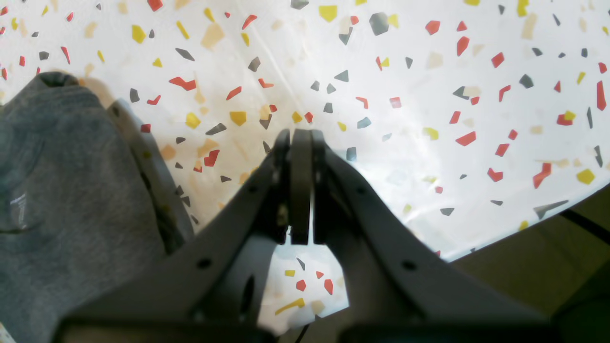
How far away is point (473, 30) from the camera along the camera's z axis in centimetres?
17.7

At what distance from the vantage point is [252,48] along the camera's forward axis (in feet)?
0.625

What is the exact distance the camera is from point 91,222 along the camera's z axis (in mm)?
195

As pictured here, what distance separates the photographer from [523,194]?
0.645 feet

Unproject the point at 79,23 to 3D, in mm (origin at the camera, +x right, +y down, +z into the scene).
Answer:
(-171, -113, 195)

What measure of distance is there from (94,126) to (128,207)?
0.222 feet

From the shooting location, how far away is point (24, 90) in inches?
7.92

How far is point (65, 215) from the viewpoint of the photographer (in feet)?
0.651

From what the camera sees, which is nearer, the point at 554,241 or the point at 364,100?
the point at 364,100

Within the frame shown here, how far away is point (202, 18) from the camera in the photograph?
0.188 metres

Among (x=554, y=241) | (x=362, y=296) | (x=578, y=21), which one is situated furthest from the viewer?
(x=554, y=241)

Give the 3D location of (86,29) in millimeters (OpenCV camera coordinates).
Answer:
(-166, -108, 195)

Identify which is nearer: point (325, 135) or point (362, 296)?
point (362, 296)

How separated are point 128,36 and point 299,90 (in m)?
0.135

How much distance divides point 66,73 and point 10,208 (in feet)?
0.376

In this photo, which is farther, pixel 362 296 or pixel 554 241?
pixel 554 241

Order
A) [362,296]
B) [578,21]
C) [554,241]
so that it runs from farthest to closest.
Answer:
[554,241], [578,21], [362,296]

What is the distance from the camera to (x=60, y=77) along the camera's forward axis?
0.665 ft

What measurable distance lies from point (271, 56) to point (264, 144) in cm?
6.5

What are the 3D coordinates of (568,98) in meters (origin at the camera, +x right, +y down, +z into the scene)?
(0.186, -0.052, 0.181)

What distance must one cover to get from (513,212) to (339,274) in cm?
14.4

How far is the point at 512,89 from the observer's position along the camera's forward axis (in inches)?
7.22

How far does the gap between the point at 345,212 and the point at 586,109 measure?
0.726 ft
